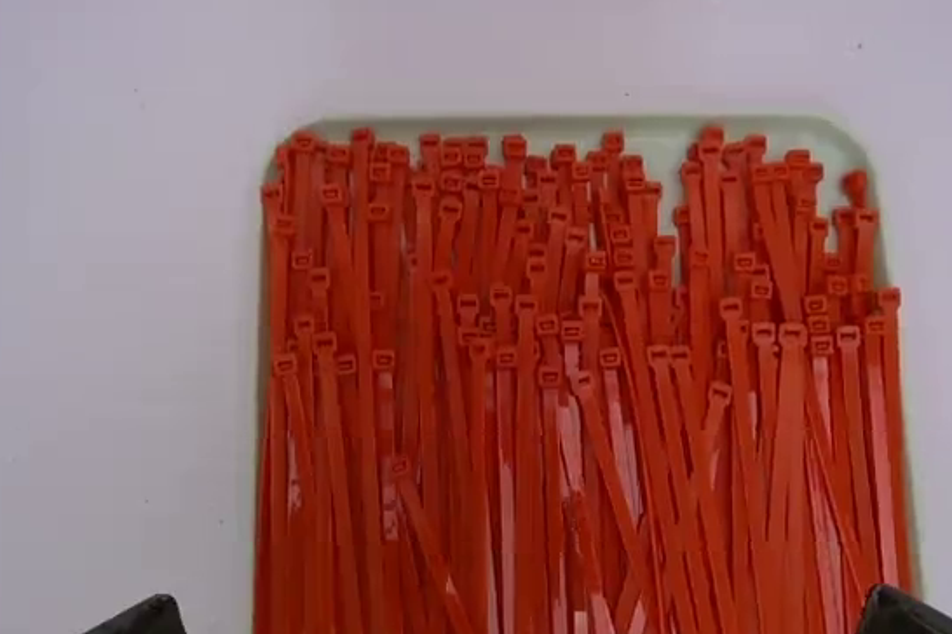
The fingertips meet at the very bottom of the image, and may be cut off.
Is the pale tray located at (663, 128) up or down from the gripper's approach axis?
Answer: Up
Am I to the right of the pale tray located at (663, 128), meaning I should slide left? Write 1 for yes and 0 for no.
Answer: 0
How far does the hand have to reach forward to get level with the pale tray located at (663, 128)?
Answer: About 0.247 m
